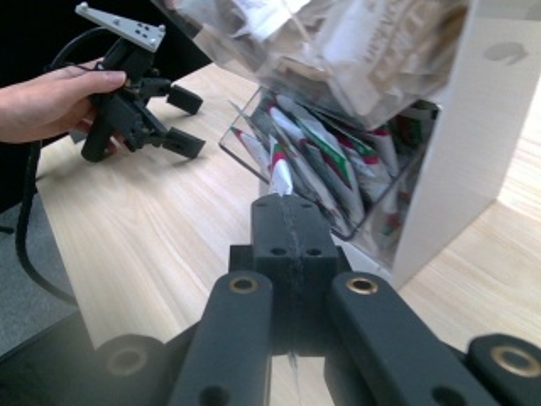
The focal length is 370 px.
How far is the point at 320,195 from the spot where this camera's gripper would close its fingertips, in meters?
0.10

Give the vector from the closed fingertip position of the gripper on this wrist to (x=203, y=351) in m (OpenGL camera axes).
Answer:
(-0.012, -0.016, 0.058)

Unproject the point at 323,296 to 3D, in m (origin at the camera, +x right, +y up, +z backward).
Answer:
(0.012, -0.021, -0.084)

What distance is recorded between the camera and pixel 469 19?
0.472ft

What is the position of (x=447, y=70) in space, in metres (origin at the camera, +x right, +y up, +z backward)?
(0.077, 0.058, -0.164)

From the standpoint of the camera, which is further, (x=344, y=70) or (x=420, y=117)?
(x=420, y=117)

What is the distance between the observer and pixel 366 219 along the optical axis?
0.18 meters

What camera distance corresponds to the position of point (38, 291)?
123.6cm

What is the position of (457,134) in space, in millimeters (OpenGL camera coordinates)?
(91, 34, -185)

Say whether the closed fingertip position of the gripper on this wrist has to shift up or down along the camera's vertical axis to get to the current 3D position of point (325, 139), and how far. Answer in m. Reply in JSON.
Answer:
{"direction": "up", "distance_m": 0.041}

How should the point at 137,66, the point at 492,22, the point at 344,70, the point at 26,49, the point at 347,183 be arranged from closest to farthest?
the point at 344,70, the point at 492,22, the point at 347,183, the point at 137,66, the point at 26,49

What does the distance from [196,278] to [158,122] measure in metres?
0.17

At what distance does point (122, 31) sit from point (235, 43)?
221 mm

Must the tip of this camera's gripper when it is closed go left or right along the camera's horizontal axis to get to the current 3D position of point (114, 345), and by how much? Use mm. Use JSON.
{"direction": "left", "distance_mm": 27}

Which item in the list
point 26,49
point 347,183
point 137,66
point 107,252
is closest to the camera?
point 347,183

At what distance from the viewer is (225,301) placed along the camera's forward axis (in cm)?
6.6

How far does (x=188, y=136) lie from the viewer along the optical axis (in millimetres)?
376

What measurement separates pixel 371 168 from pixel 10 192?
153.6cm

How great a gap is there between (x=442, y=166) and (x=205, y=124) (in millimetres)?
312

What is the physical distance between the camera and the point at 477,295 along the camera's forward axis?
233 mm

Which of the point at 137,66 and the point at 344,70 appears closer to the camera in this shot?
the point at 344,70

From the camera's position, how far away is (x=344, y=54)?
12.7 centimetres

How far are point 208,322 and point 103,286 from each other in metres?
0.27

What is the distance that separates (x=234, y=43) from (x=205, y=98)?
0.34m

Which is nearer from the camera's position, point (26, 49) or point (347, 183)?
point (347, 183)

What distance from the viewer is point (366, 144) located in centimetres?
19.2

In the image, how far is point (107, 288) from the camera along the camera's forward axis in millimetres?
288
